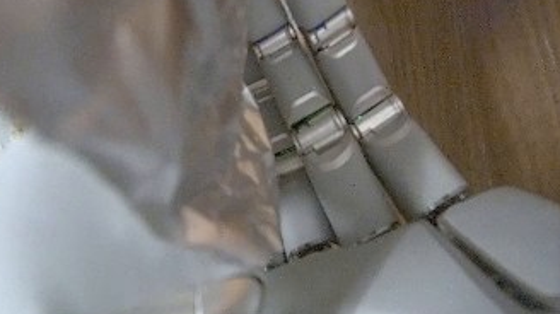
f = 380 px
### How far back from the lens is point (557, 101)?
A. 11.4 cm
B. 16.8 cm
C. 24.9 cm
B

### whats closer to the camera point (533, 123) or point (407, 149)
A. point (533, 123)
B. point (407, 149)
B

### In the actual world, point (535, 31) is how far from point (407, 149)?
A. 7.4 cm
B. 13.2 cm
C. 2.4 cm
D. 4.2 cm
B

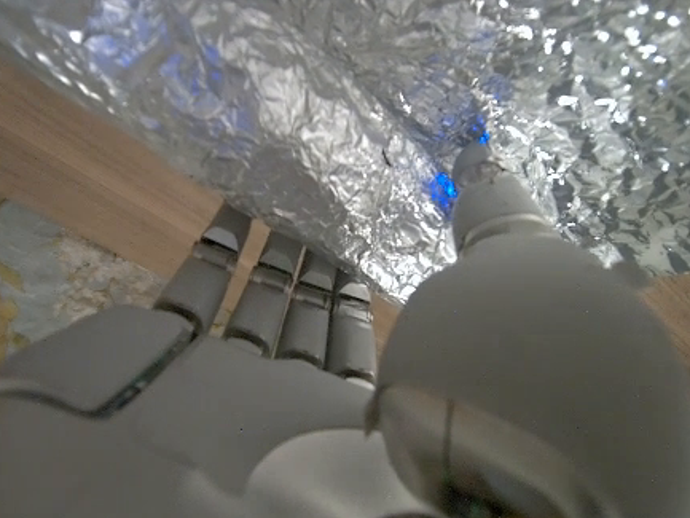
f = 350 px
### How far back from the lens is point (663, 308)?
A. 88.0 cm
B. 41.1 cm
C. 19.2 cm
C

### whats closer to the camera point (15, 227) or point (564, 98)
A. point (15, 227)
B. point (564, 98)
B

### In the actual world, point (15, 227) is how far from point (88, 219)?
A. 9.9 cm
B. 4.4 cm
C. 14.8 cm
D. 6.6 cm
A

